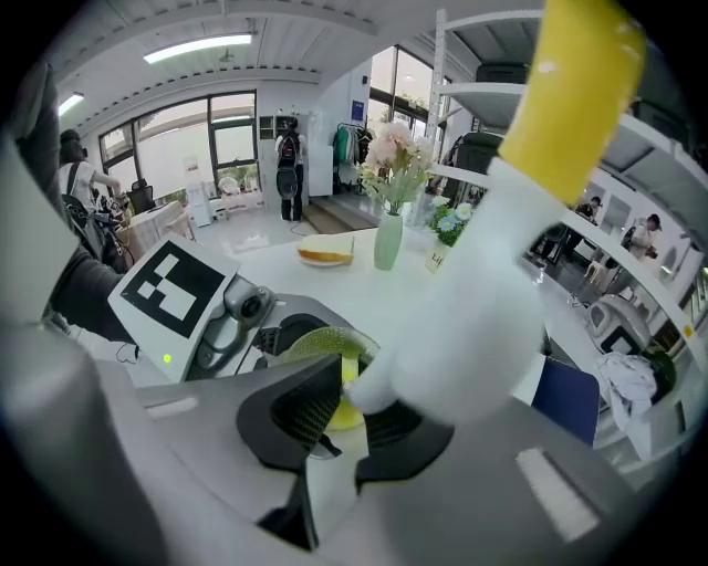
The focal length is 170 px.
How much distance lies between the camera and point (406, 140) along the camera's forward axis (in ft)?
0.798

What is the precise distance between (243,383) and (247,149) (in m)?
4.237

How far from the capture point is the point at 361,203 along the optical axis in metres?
2.938

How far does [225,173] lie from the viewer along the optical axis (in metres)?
2.608

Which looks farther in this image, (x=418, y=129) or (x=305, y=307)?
(x=418, y=129)

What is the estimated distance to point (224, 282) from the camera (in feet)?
0.328

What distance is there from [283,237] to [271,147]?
1.929 m

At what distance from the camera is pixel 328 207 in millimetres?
2874

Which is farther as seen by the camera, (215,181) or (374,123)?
(374,123)

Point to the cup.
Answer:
[314,345]

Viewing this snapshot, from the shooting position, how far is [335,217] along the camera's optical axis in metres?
2.508

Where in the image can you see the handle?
(487, 289)

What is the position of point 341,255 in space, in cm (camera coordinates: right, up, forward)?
(-2.5, 4.9, 37.3)

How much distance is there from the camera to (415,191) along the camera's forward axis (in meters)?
0.290

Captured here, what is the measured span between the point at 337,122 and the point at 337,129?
0.181m

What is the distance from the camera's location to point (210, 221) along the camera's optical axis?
2566 mm

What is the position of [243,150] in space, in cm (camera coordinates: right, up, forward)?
(-221.9, 259.6, 256.1)

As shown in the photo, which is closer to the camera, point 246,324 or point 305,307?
point 246,324

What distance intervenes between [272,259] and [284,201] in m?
2.810
